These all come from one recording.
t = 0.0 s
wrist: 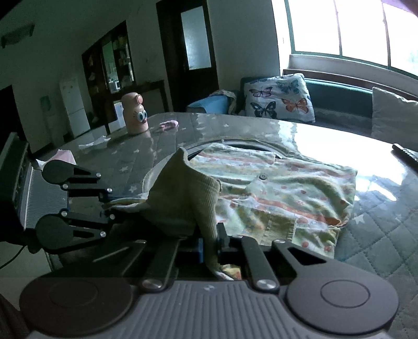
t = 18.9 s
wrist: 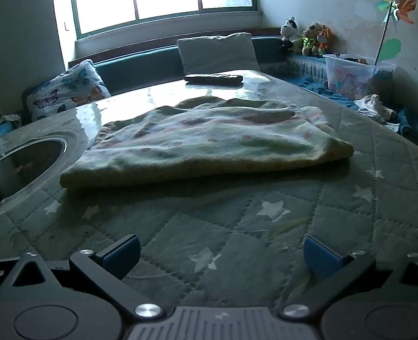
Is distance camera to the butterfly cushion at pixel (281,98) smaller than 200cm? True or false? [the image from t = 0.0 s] True.
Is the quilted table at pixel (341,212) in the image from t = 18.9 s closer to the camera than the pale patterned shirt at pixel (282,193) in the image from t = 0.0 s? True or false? True.
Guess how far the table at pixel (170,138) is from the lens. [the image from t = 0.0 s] Roughly 58.2cm.
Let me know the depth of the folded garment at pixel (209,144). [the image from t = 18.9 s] Roughly 26.0cm.
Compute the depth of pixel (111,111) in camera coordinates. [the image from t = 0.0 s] Roughly 401.1cm.
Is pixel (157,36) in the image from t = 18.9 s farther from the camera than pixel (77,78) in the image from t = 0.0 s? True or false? False.
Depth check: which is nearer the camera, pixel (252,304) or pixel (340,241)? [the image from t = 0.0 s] Pixel (252,304).
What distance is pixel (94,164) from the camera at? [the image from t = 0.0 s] Roughly 50.8cm.
